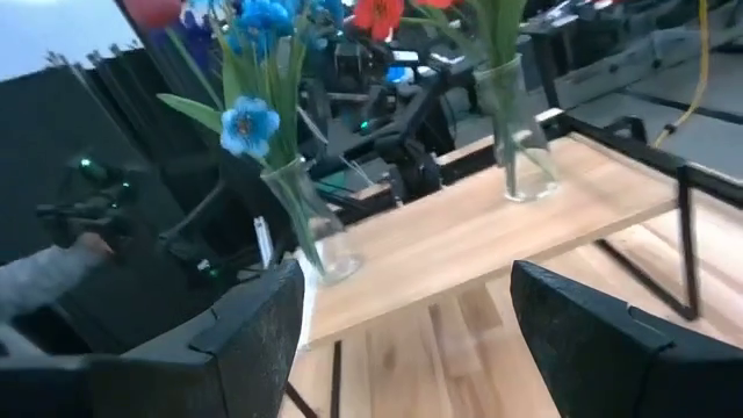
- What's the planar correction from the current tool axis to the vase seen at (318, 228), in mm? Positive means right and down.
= -77, 108
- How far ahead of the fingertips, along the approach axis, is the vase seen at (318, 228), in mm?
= 280
